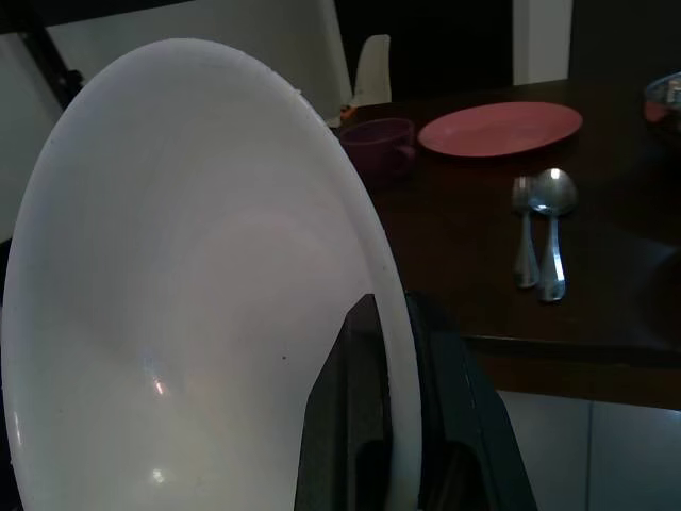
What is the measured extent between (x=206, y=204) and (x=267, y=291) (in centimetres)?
3.2

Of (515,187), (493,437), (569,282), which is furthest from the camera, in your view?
(515,187)

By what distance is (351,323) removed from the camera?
0.08 m

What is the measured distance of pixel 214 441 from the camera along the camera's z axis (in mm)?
136

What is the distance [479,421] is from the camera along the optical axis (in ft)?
0.22

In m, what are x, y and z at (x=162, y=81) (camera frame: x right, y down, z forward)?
(-0.040, -0.039, 0.100)

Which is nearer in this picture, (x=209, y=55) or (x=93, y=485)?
(x=209, y=55)

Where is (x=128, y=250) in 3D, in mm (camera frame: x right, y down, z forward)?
(-69, 0, 144)

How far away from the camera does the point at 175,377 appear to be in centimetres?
14.5

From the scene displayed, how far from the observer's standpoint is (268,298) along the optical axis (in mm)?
124

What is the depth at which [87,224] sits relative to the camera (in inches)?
5.37

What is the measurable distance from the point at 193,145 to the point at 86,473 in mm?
110

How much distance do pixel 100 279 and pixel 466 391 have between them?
12.7cm

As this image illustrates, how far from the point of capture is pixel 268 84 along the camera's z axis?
3.00 inches

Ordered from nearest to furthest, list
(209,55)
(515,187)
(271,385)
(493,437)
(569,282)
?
(493,437) → (209,55) → (271,385) → (569,282) → (515,187)

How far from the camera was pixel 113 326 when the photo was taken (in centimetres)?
14.9

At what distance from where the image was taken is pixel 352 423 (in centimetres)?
6.6

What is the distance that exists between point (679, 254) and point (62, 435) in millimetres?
394

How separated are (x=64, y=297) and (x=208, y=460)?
0.232 feet

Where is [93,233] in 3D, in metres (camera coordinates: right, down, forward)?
(-0.078, -0.005, 0.139)

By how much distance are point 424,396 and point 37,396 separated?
13.7 centimetres

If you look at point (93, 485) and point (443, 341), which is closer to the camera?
point (443, 341)
